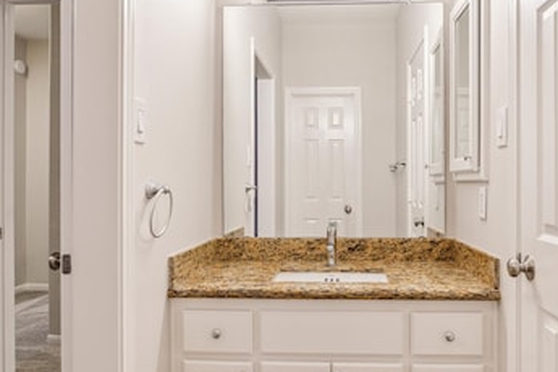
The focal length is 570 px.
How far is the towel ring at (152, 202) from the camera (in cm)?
168.4
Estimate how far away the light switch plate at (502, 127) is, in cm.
174.3
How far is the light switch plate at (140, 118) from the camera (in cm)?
158.0
